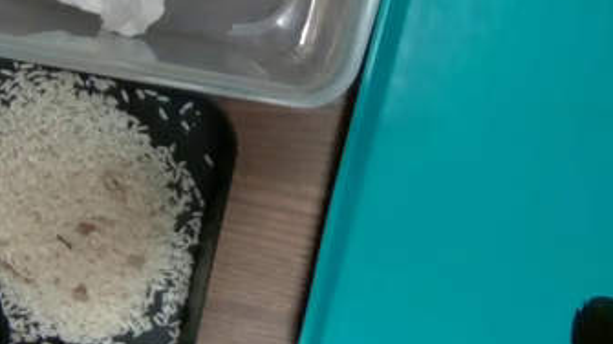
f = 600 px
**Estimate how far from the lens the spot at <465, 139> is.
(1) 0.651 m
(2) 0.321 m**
(2)

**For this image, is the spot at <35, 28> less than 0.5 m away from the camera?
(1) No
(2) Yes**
(2)

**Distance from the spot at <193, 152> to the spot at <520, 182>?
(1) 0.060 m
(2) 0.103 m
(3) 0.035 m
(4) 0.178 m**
(4)

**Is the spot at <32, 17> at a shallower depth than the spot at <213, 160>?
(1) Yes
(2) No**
(1)

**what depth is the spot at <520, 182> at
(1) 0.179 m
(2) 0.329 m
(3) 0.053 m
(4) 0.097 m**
(2)

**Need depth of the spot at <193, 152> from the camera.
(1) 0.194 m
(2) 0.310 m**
(2)

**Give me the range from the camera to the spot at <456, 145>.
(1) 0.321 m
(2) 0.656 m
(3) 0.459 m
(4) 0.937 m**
(1)

